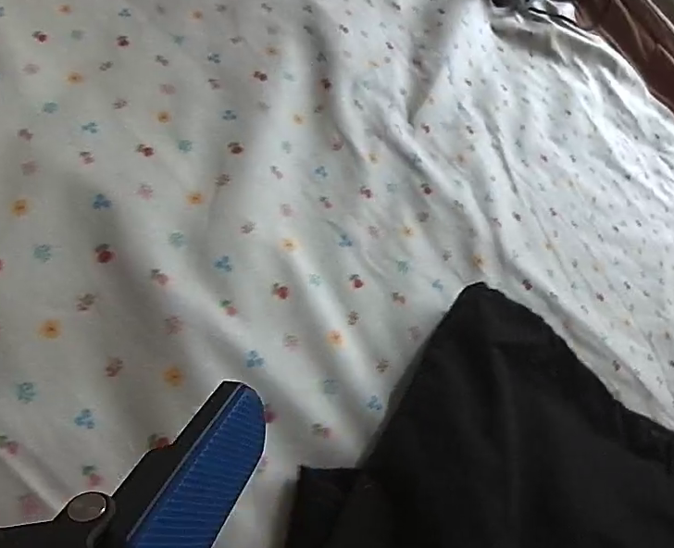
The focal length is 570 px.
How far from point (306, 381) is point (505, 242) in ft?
0.55

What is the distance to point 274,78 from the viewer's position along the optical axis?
11.24 inches

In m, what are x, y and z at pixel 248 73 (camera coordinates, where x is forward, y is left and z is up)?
(0.278, 0.049, 0.100)

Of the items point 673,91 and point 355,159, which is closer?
point 355,159

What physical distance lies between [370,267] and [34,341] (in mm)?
157

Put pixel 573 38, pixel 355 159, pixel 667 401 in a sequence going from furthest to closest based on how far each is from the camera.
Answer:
1. pixel 573 38
2. pixel 667 401
3. pixel 355 159

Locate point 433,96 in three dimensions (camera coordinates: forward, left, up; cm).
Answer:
(35.7, -6.1, 11.6)

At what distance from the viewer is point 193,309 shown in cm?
20.7

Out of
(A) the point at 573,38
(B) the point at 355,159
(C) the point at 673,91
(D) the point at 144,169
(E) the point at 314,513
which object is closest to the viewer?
(E) the point at 314,513

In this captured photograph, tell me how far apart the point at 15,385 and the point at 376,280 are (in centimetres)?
16.7

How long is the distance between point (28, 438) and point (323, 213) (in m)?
0.17

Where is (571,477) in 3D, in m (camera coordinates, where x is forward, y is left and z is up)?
(0.243, -0.106, -0.099)

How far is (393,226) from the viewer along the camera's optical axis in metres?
0.29

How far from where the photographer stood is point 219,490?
9.8 cm

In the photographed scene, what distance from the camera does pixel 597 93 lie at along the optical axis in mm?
490

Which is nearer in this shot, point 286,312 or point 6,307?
point 6,307

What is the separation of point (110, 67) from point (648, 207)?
437 mm

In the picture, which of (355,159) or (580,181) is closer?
(355,159)

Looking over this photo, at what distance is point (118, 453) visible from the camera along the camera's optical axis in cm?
17.3

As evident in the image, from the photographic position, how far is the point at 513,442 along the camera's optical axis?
238 millimetres

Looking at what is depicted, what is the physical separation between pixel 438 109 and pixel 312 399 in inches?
8.67

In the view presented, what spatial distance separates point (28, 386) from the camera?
0.541 feet

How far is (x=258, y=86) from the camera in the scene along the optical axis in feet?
0.91
